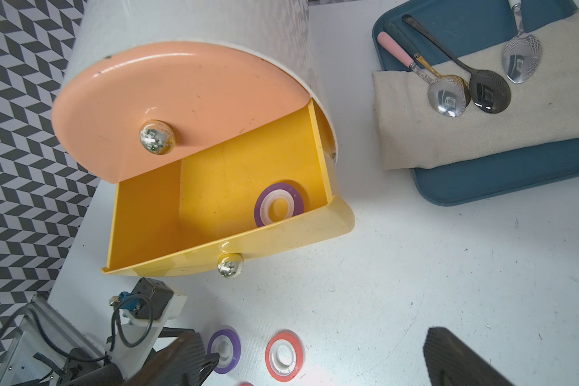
- Please say if the drawer knob at <157, 135> is on the left or right of the tool.
- left
- How far in front of the tool tip does the drawer knob at <157, 135> sit along the tool axis, ignoring sideways offset in cm?
- 10.7 centimeters
- Does the yellow drawer at <183, 215> lie on the left-hand or right-hand side of the gripper?
- left
- how far away is the yellow drawer at <183, 215> from the camera in this shot
(in cm)
- 29.1 centimeters
- In image space from the wrist cam, does the gripper go up or down toward the drawer knob at <157, 135>?
- up
